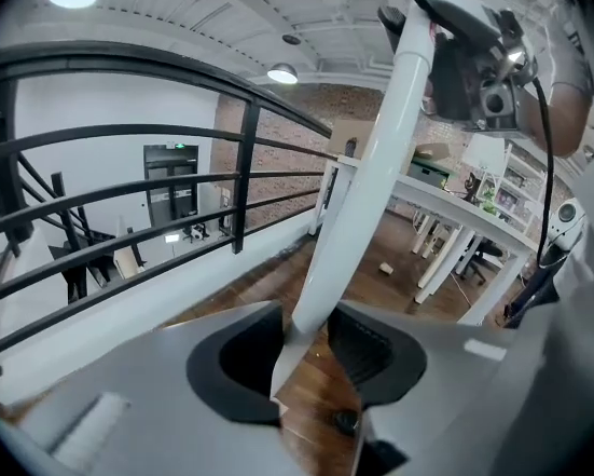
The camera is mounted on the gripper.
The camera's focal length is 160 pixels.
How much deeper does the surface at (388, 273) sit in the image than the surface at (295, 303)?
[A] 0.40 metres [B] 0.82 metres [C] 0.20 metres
A
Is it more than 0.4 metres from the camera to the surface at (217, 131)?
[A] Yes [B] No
A
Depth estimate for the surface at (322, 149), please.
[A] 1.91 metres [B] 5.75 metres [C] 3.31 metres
C
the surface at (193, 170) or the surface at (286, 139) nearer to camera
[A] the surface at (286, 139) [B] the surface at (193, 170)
A
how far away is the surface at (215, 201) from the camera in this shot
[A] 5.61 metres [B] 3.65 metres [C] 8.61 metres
A
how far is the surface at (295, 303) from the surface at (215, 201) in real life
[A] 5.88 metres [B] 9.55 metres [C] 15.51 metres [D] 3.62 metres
A
